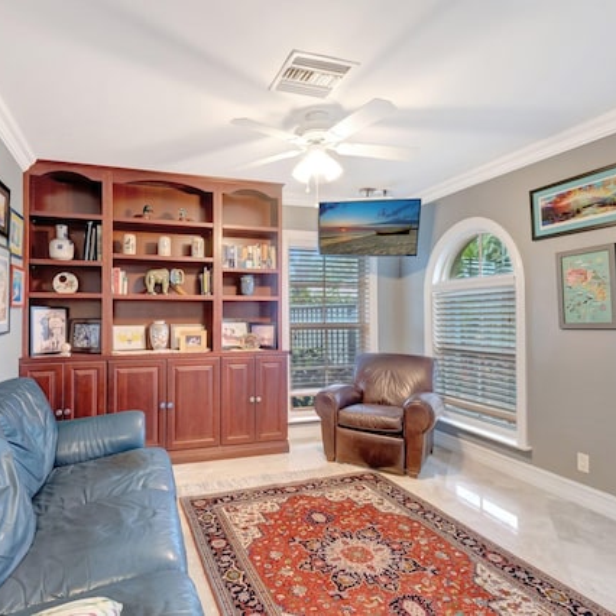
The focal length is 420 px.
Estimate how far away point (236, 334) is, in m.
4.215
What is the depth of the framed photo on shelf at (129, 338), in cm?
389.2
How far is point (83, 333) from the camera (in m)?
3.721
